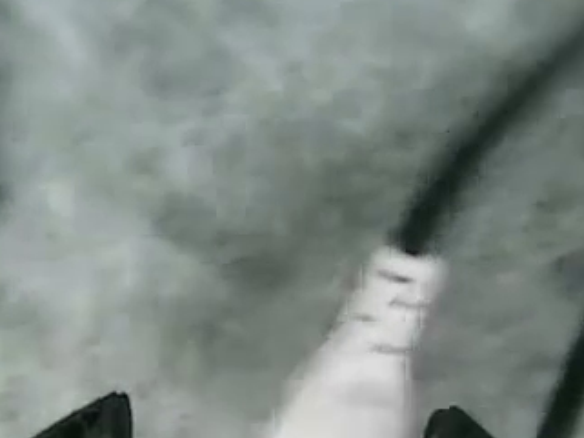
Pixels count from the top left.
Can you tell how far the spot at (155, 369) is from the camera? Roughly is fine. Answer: Looks like 13 centimeters.
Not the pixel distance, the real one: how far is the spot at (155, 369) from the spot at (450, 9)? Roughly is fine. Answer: 7 centimeters or so.
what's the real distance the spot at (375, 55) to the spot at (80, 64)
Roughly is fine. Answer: It's about 4 centimeters.
